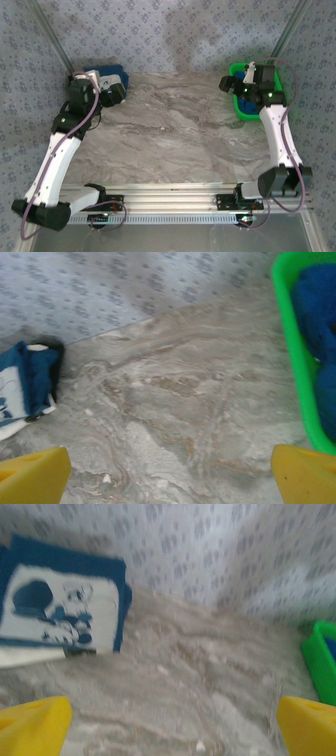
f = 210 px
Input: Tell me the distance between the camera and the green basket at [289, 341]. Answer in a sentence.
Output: The camera is 28.7cm from the green basket at [289, 341].
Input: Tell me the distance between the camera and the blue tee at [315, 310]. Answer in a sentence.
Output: The camera is 30.8cm from the blue tee at [315, 310].
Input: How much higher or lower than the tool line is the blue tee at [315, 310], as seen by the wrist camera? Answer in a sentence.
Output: Go 3.4cm up.
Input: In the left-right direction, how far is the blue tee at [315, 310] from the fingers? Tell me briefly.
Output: 22.2cm right to line up with the blue tee at [315, 310].
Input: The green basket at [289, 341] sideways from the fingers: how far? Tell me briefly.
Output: Roughly 16.9cm right.
